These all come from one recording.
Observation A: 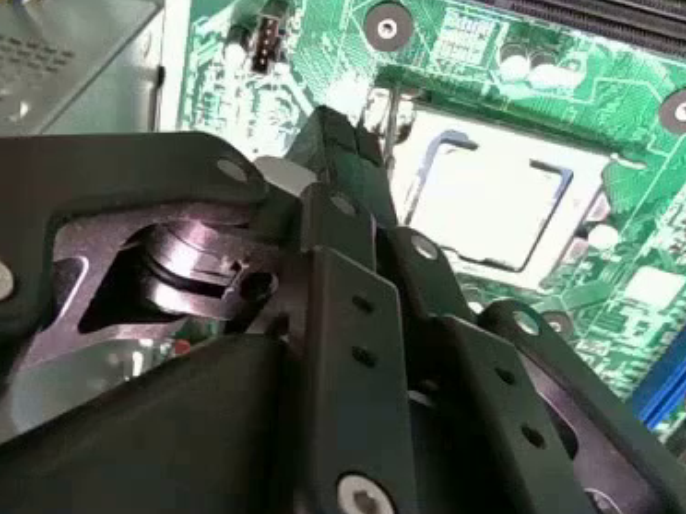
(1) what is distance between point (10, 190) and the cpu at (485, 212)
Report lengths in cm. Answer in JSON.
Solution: {"answer_cm": 14.2}
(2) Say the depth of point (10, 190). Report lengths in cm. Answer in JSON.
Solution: {"answer_cm": 8.5}
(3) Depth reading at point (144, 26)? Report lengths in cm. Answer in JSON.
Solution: {"answer_cm": 18.4}
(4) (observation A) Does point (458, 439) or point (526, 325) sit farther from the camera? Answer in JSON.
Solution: {"answer": "point (526, 325)"}
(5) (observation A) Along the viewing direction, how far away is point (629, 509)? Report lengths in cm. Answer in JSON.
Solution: {"answer_cm": 11.0}
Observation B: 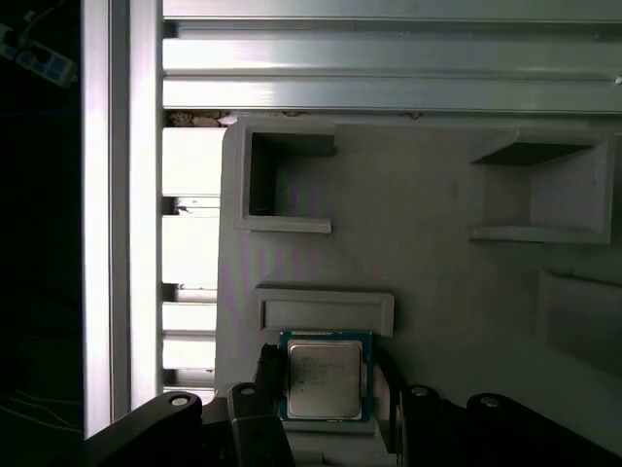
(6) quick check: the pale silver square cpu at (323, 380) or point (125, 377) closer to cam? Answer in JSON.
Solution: {"answer": "pale silver square cpu at (323, 380)"}
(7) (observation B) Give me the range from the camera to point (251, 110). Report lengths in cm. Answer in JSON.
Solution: {"answer_cm": 17.6}
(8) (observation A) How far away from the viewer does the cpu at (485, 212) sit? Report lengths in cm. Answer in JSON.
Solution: {"answer_cm": 20.3}
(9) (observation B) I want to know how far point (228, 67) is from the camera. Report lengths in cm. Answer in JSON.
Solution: {"answer_cm": 17.4}
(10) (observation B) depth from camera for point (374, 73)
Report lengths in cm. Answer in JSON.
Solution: {"answer_cm": 17.3}
